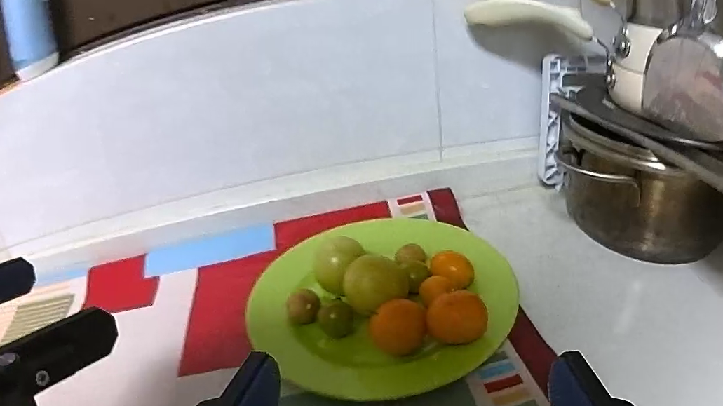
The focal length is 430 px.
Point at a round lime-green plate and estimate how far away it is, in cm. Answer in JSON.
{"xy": [347, 369], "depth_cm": 28.9}
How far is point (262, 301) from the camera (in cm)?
34.6
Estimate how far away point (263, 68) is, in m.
0.393
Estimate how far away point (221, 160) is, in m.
0.428
